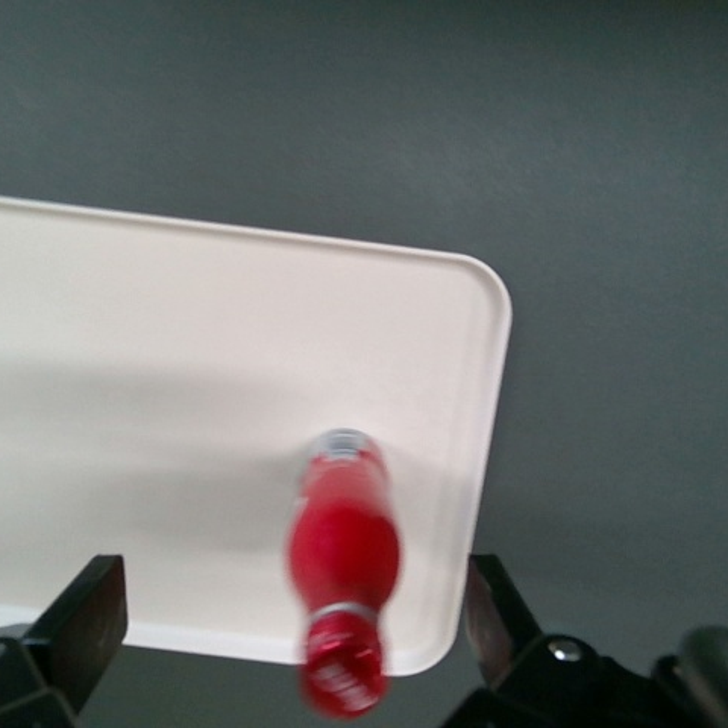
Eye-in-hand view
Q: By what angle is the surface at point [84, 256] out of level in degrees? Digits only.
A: 0
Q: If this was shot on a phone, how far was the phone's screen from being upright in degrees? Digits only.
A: 80
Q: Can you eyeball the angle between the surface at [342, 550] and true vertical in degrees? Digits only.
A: 25
